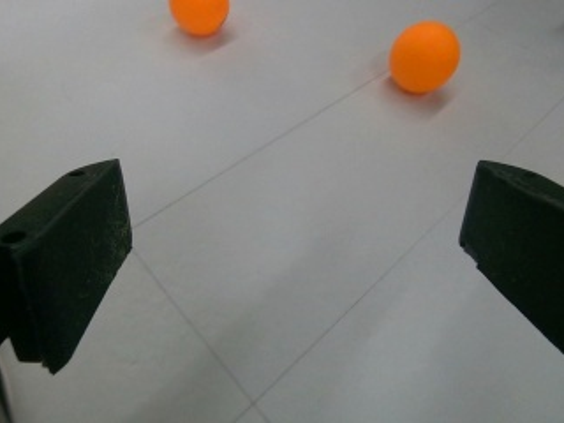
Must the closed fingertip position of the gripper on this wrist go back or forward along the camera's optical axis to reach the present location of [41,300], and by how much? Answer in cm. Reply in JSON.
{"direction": "back", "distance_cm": 4.5}

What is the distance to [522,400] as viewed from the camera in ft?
0.481

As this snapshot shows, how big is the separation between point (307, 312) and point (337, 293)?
16mm

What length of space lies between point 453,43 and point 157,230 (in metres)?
0.193

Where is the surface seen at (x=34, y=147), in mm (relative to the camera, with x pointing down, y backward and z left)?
(-34, -197, 131)

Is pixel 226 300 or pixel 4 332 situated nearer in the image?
pixel 4 332

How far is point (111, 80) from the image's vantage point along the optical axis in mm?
231

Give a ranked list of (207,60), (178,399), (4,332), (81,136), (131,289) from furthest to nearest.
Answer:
1. (207,60)
2. (81,136)
3. (131,289)
4. (178,399)
5. (4,332)

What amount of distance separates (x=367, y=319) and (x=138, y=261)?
10.1cm

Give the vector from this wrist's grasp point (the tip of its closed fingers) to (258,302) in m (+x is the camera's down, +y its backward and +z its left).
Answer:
(0.043, -0.052, 0.012)

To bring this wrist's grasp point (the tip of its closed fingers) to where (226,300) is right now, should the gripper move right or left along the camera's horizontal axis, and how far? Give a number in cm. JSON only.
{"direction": "left", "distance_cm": 2.5}

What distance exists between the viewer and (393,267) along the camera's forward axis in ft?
0.572

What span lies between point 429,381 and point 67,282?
13.5 centimetres

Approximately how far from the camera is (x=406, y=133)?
22.5 cm

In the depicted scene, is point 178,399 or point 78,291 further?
point 178,399

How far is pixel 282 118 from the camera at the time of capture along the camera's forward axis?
0.224m

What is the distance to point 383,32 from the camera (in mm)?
285

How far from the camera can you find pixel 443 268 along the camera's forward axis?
176mm

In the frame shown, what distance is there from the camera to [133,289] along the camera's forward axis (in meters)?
0.158

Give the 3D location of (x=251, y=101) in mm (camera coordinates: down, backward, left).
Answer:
(-66, -230, 19)

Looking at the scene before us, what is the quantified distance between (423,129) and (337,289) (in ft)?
0.392

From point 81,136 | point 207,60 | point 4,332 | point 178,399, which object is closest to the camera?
point 4,332

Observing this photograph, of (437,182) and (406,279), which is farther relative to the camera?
(437,182)

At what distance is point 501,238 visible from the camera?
0.085m

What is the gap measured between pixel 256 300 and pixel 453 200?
4.53 inches

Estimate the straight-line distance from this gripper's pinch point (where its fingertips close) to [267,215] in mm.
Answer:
77

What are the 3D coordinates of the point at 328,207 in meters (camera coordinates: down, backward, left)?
(-0.002, -0.190, -0.023)
